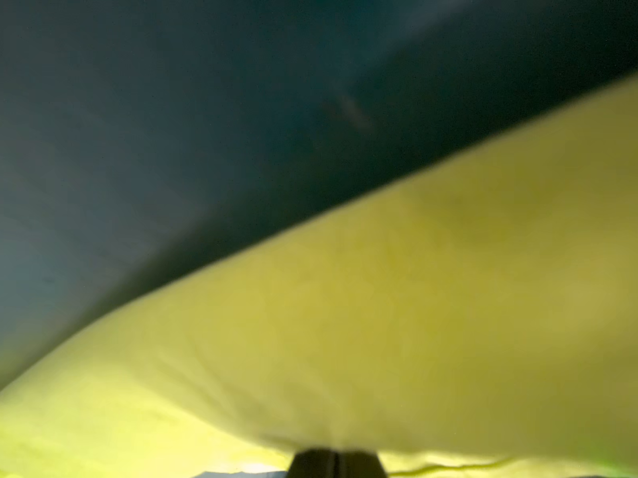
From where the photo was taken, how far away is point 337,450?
67 millimetres

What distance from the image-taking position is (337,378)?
3.29 inches

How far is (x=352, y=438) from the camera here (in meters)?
0.07

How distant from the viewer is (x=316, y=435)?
66 mm

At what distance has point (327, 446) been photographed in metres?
0.06

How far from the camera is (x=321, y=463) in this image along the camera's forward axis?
0.06m
